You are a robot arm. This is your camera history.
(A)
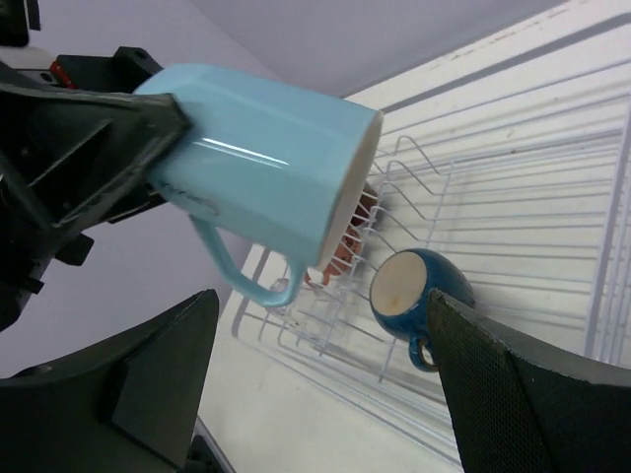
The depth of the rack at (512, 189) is 40cm.
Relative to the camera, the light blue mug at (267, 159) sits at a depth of 15cm.
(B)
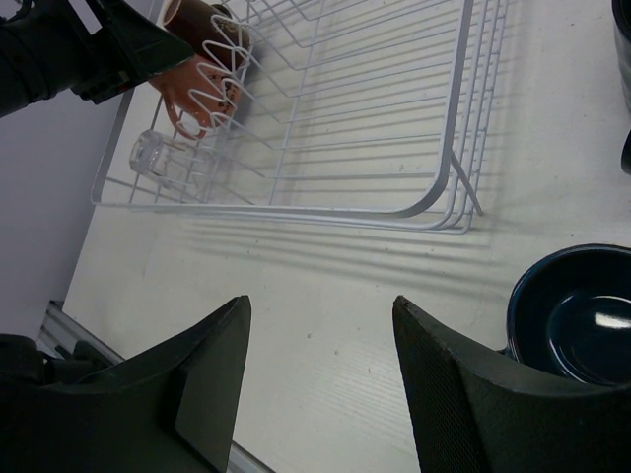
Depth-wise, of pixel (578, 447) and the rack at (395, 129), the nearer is pixel (578, 447).
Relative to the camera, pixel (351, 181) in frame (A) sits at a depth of 16cm.
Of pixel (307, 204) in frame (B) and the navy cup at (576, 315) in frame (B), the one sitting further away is pixel (307, 204) in frame (B).
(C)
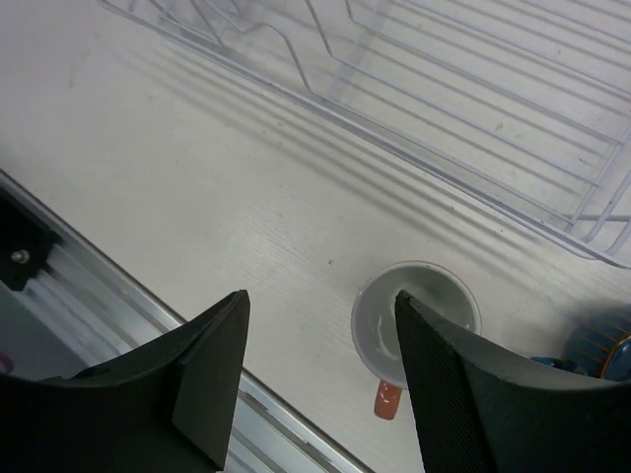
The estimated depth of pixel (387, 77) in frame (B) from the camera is 35cm.
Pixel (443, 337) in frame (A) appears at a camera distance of 13cm.
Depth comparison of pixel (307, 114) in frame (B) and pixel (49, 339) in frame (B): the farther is pixel (49, 339) in frame (B).
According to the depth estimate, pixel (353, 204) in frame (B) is 34cm from the camera.
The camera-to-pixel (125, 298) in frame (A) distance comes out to 76cm.
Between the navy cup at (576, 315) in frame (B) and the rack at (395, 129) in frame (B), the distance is 20cm.
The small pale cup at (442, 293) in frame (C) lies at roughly 21cm from the camera.
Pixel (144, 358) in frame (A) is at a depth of 9cm.
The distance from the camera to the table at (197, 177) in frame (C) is 34cm.
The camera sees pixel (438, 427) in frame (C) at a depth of 9cm.
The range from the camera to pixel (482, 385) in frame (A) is 10cm.
